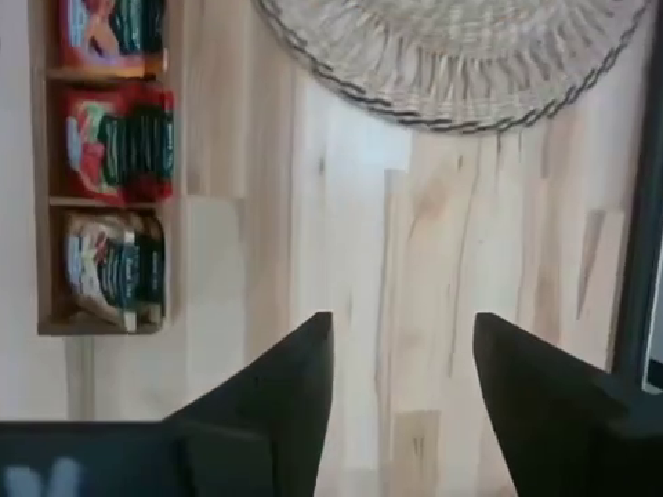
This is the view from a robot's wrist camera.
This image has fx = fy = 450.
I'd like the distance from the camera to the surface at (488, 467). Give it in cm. I'd estimate 42.6 centimeters.
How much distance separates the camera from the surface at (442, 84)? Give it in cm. Depth: 36.3 centimeters.
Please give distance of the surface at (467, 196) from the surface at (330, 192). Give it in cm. Looks like 12.0 centimeters.
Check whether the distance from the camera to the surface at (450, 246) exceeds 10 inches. Yes
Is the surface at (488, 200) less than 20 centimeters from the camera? No
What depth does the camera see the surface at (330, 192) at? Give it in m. Estimated at 0.366 meters.
